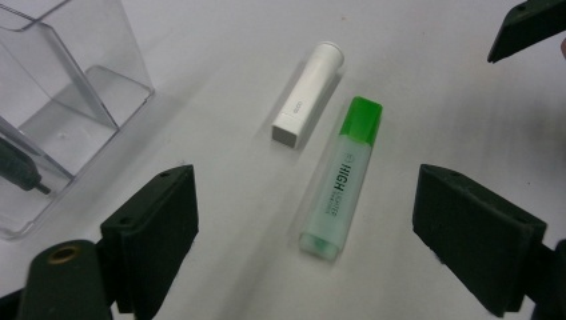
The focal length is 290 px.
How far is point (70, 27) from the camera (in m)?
0.133
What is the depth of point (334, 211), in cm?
16.8
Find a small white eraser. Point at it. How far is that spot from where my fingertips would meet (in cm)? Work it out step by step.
Where the fingertips would meet: pixel (309, 176), depth ≈ 11.2 cm
Small white eraser: pixel (325, 62), depth ≈ 21.5 cm
Forward = object depth - fingertip depth = 21.5 - 11.2 = 10.3 cm
Right of the fingertips ≈ 2.2 cm
Down from the fingertips ≈ -8.0 cm
Total distance = sqrt(forward^2 + right^2 + down^2) = sqrt(10.3^2 + 2.2^2 + (-8.0)^2) = 13.2 cm
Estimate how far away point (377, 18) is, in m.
0.290
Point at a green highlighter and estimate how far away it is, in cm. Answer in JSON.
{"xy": [327, 227], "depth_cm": 16.2}
